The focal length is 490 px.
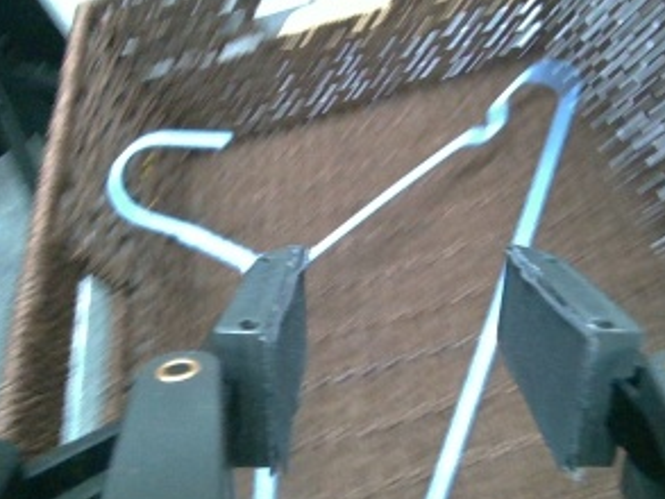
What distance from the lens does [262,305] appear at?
0.263ft

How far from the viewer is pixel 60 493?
0.063m

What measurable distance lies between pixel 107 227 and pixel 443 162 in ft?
0.627

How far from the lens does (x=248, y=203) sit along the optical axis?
32.0 cm

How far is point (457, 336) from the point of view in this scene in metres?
0.246

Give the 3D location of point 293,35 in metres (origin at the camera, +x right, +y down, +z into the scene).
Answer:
(-0.022, -0.127, 0.293)

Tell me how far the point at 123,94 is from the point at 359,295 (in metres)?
0.168

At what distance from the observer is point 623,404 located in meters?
0.068

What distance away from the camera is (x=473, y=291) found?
25.6 cm

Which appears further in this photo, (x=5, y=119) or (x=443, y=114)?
(x=5, y=119)

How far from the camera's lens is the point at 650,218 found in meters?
0.251

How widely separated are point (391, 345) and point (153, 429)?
0.202 metres

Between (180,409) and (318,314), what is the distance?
209 mm

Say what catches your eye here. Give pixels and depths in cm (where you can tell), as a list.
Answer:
- basket floor (384,325): 25.8 cm
- hanger (389,193)

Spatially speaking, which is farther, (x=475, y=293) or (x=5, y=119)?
(x=5, y=119)

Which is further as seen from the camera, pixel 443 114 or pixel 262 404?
pixel 443 114

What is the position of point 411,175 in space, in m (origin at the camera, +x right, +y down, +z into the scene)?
(0.049, -0.045, 0.302)

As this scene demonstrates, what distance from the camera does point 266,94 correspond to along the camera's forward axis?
32.0cm
